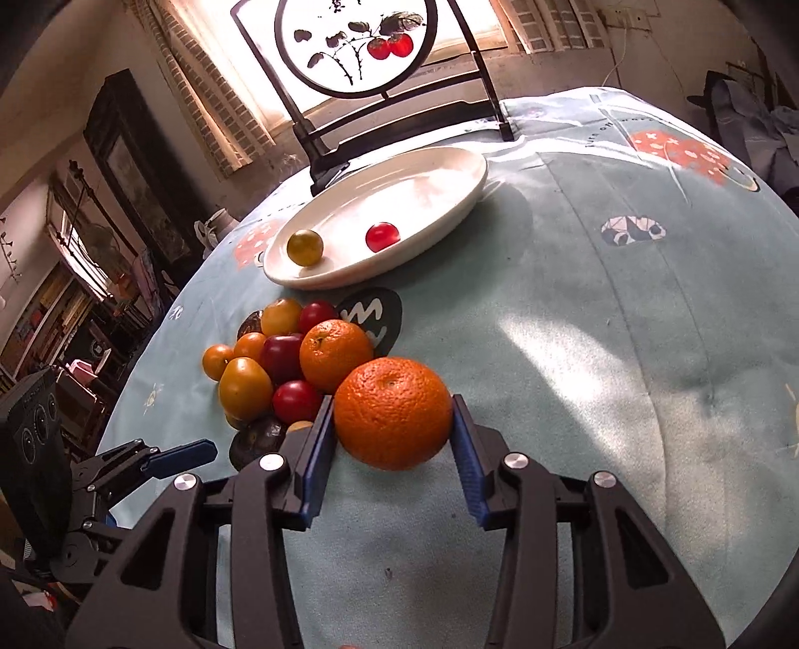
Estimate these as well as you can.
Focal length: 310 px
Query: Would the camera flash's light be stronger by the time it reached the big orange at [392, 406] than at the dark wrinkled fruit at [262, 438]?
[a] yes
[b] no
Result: a
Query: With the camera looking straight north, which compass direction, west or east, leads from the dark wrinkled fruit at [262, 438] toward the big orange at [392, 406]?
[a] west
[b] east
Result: b
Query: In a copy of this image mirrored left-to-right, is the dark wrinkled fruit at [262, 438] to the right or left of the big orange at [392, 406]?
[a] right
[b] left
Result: a
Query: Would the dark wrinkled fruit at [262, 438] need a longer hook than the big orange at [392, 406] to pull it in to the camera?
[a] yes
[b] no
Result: a
